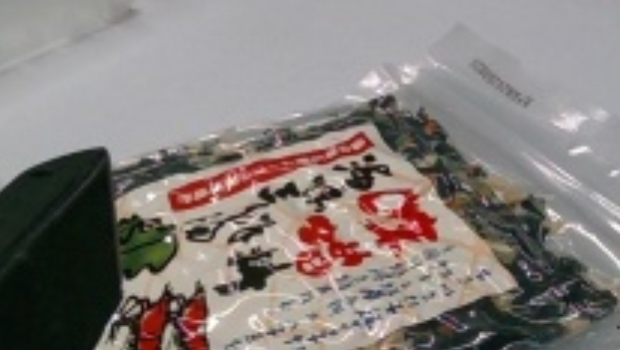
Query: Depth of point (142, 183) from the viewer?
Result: 24.3 cm.
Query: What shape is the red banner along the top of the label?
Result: A long, thin strip.
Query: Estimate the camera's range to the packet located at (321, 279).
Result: 19.2 cm.
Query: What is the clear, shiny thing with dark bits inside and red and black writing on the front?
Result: It is a sealed plastic packet of what looks like dried food.
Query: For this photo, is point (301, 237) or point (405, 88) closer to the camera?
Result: Point (301, 237).
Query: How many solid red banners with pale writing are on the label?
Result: One.
